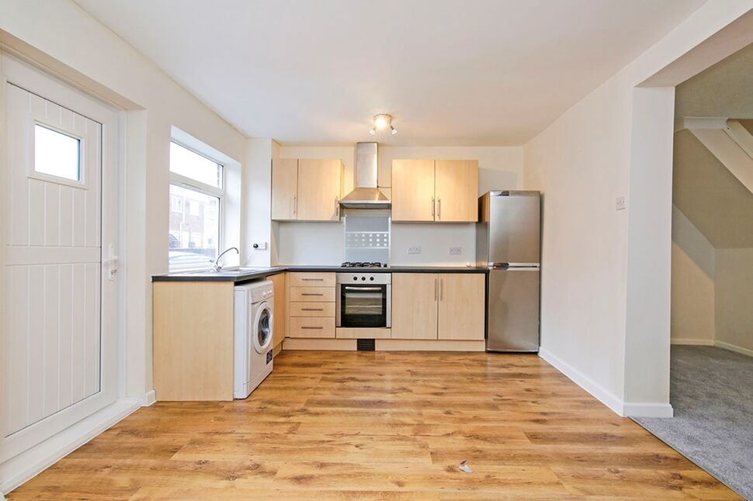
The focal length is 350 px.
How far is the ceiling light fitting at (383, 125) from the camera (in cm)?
337.1
